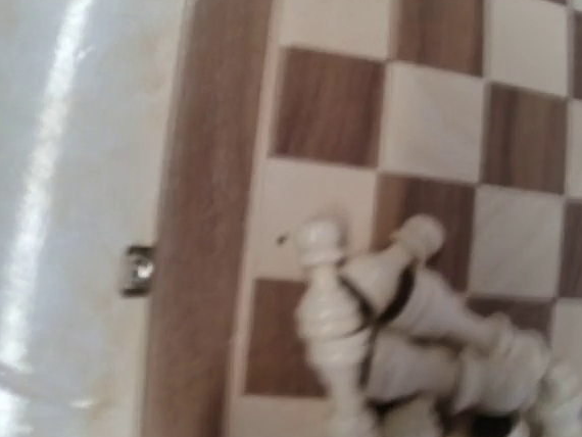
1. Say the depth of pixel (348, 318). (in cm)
12.2 cm
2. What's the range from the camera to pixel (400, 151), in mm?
138 mm
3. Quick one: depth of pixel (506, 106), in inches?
5.6 in
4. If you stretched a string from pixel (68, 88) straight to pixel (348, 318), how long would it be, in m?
0.106 m
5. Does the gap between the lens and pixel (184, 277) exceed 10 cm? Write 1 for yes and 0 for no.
1
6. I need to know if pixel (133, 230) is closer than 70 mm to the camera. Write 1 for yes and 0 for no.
0
